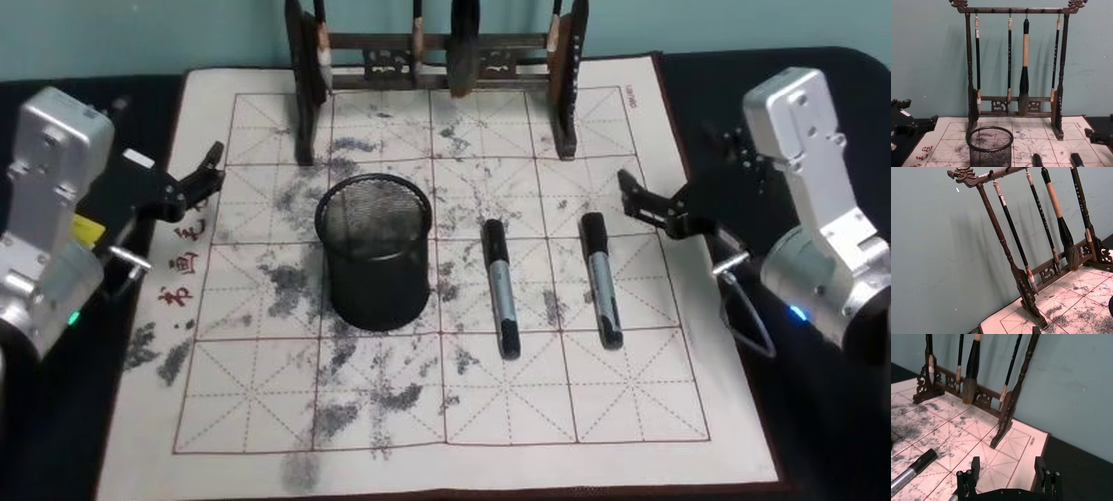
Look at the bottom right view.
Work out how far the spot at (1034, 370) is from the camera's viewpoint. Roughly 36.3 cm
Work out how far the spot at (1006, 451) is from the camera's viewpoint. Roughly 31.6 cm
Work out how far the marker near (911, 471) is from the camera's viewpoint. Roughly 21.6 cm
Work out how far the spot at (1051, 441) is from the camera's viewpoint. Roughly 37.8 cm
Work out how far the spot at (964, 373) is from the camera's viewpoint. Roughly 45.6 cm
